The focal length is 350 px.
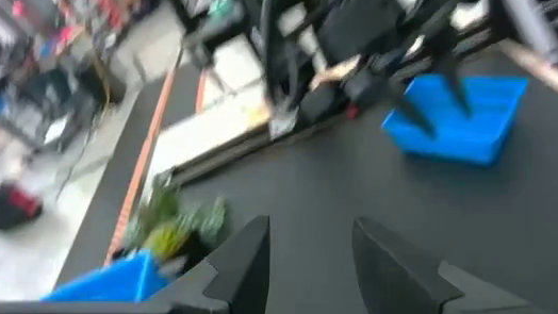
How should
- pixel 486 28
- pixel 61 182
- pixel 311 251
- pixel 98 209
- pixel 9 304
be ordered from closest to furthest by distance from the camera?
pixel 9 304 < pixel 311 251 < pixel 486 28 < pixel 98 209 < pixel 61 182

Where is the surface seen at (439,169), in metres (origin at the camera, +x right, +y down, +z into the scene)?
(0.220, 0.018, 0.470)

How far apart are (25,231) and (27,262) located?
48.8 centimetres

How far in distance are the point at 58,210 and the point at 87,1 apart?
2793 mm

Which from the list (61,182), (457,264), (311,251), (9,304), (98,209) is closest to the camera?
(9,304)

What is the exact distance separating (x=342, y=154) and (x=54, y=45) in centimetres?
456.3

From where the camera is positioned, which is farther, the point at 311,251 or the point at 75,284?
the point at 311,251

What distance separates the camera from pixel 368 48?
29.3 cm

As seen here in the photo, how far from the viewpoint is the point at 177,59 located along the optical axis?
4.188m

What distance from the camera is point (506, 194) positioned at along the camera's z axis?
40.3 cm

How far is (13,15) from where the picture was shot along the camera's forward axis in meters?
3.798

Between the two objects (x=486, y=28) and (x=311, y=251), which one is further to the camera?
(x=486, y=28)

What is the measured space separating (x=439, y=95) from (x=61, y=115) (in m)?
4.528

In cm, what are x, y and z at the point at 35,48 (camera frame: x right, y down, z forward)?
(-274.5, -122.4, 391.6)

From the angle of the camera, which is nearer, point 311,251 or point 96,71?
point 311,251

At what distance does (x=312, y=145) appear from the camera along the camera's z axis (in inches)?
24.90

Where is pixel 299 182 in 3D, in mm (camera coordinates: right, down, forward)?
(35, 43, 580)

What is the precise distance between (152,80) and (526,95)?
414.6 centimetres

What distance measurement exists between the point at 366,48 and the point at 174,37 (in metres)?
4.934

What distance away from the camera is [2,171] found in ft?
13.108

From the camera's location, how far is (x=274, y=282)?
0.465 meters

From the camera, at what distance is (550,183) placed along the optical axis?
0.388 metres

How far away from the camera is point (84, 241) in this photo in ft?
7.705
